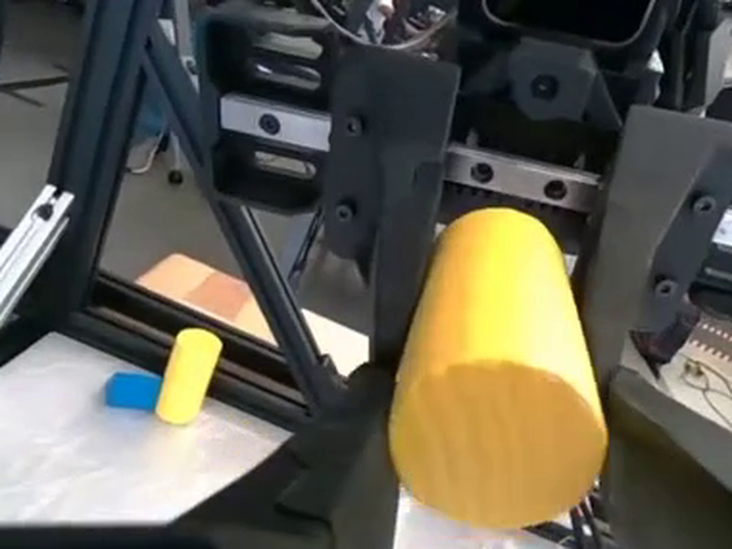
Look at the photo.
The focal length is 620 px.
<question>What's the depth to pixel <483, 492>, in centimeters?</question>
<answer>8.6 centimeters</answer>
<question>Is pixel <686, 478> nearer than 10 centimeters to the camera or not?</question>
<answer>yes</answer>
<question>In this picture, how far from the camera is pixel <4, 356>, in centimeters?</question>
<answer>42.7 centimeters</answer>
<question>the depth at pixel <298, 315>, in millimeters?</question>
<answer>450 millimeters</answer>
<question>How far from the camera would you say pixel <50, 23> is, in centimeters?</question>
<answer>362.8 centimeters</answer>
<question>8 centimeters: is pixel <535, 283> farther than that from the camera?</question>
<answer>yes</answer>
